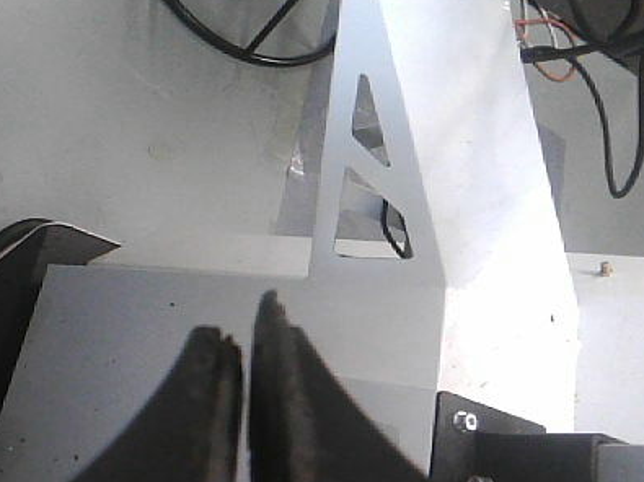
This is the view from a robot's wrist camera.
**Question:** Give the depth of the spot at x=509, y=334 relative to the camera. Roughly is fine.
**Answer:** That's 537 mm.

**Question:** Nearer to camera: the spot at x=276, y=365, or the spot at x=488, y=74?
**Answer:** The closer one is the spot at x=276, y=365.

**Question:** is the spot at x=188, y=10 closer than 600 mm to the camera
True or false?
**Answer:** false

